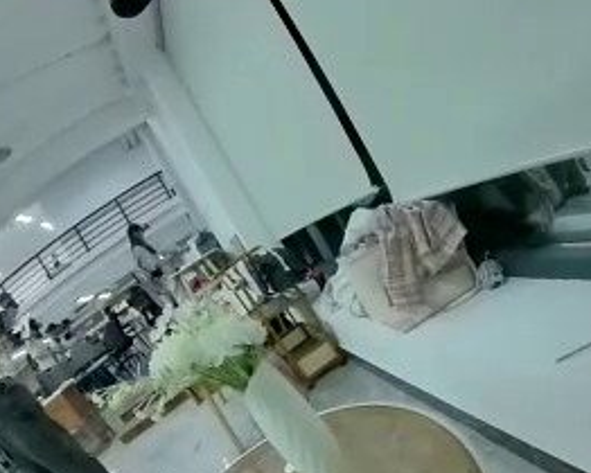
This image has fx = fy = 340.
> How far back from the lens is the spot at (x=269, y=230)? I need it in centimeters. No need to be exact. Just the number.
275
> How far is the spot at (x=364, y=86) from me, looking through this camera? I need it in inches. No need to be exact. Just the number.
36
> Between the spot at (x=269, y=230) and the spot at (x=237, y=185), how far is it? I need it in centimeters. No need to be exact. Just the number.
42
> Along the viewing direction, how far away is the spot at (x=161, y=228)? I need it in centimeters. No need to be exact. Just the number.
707
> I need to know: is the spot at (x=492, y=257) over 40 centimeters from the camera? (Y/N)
Y
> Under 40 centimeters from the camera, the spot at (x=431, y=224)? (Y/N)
N
